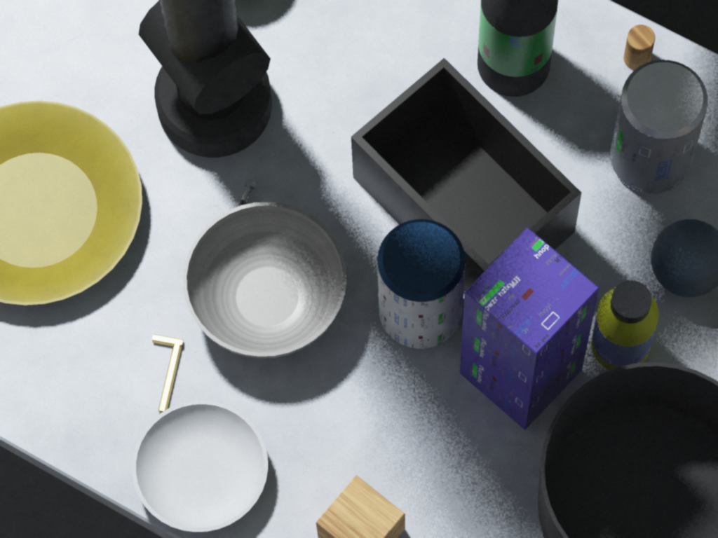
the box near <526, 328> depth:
183 centimetres
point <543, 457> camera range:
190 centimetres
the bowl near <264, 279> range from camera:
205 centimetres
